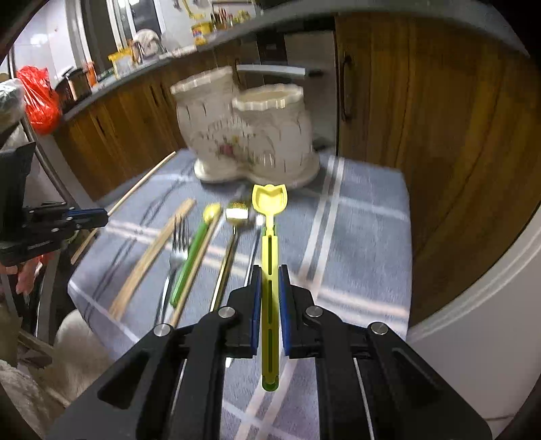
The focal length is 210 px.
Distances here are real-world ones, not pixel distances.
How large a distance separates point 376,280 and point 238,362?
14.2 centimetres

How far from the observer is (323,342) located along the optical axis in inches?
2.43

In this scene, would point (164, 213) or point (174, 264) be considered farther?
point (164, 213)

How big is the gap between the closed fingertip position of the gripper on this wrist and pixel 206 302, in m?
0.089

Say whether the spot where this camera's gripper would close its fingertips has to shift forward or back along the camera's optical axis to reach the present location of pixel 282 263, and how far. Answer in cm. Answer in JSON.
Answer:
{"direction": "forward", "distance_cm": 7.1}

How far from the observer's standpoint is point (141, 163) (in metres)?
1.216

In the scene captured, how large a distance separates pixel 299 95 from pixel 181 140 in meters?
1.316

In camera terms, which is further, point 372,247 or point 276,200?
point 372,247

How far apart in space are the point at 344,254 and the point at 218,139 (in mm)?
190

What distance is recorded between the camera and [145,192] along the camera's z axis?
0.326 metres

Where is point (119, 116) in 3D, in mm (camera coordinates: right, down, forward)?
(-928, -658, 928)

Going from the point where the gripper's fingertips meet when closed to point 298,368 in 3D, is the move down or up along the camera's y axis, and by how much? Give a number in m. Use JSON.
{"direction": "down", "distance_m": 0.077}

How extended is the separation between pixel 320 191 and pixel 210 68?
1277 millimetres

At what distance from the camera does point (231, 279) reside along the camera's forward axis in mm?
196

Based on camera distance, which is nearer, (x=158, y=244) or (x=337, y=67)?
(x=158, y=244)

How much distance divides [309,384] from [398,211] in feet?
0.686

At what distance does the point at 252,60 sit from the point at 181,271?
2.611ft

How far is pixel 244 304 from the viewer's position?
8.5cm

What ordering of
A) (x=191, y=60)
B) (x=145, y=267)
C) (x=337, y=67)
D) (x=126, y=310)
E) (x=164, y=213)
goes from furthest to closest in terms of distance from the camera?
(x=191, y=60) > (x=337, y=67) > (x=164, y=213) > (x=145, y=267) > (x=126, y=310)

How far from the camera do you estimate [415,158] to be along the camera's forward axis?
0.928 ft

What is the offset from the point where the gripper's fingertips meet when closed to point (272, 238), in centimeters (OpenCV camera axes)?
(0.2, -2.6, 0.3)

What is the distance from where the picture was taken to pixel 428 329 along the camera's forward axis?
0.271 metres

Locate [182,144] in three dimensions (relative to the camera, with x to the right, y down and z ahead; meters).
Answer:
(-0.596, -0.539, 1.284)

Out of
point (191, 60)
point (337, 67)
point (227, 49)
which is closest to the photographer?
point (337, 67)

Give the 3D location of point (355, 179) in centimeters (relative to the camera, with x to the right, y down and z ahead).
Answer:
(11.9, -5.8, 26.3)

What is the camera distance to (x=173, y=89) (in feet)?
0.637

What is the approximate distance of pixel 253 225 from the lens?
0.238m
